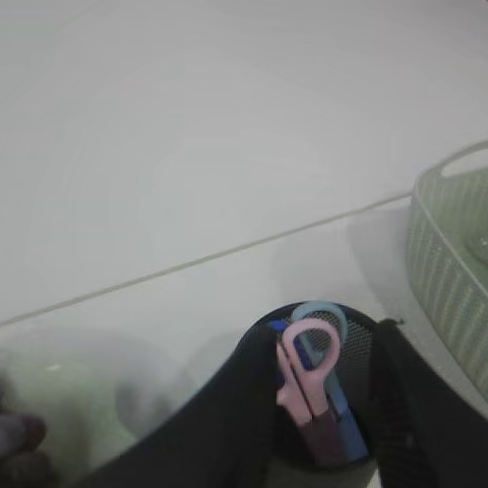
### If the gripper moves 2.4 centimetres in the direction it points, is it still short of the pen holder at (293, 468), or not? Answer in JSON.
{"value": true}

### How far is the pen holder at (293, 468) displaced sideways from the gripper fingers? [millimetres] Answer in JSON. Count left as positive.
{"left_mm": 11}

